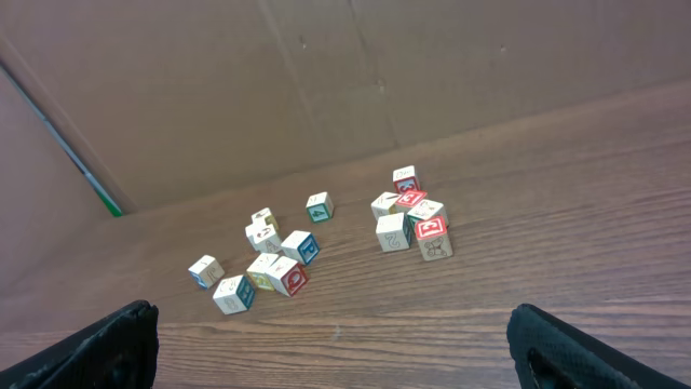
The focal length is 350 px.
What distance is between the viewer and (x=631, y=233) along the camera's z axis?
0.293m

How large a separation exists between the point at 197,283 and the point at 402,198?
311mm

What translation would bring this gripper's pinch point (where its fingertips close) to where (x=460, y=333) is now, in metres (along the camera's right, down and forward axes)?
(0.093, 0.076, 0.180)

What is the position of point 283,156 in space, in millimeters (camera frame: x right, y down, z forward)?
(-120, -75, 715)

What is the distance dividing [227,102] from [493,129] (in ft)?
1.609

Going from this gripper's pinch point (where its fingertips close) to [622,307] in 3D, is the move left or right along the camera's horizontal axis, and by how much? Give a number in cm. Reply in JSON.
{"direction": "right", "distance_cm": 19.7}

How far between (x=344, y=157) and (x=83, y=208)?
79.3cm

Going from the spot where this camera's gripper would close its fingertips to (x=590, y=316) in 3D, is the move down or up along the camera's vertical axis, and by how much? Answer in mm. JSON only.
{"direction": "down", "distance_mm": 53}

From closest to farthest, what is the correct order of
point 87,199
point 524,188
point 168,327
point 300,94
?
1. point 524,188
2. point 168,327
3. point 300,94
4. point 87,199

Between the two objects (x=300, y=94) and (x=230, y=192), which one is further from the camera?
(x=230, y=192)

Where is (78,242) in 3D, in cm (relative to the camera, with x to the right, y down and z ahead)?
(-68.0, 12.7, 89.3)

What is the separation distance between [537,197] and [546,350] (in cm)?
34.2

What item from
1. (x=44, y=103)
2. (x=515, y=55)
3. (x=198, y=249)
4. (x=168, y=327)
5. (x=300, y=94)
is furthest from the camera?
(x=44, y=103)

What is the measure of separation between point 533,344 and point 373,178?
1.596 ft

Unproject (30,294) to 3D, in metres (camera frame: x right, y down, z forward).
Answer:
(-0.630, 0.205, 0.702)

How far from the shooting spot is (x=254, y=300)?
1.343 ft

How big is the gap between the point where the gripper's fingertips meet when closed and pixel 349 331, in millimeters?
242

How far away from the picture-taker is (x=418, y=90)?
57.2cm

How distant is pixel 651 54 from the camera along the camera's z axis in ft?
1.527

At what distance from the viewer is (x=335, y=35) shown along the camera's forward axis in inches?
22.13

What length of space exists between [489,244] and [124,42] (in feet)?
2.446

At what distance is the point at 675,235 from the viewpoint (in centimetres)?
27.7

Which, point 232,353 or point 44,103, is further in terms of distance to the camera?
point 44,103

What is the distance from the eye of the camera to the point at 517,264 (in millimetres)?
311

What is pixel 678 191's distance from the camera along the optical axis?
1.025 feet

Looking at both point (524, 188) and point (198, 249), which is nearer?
point (524, 188)

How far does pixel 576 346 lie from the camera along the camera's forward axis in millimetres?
70
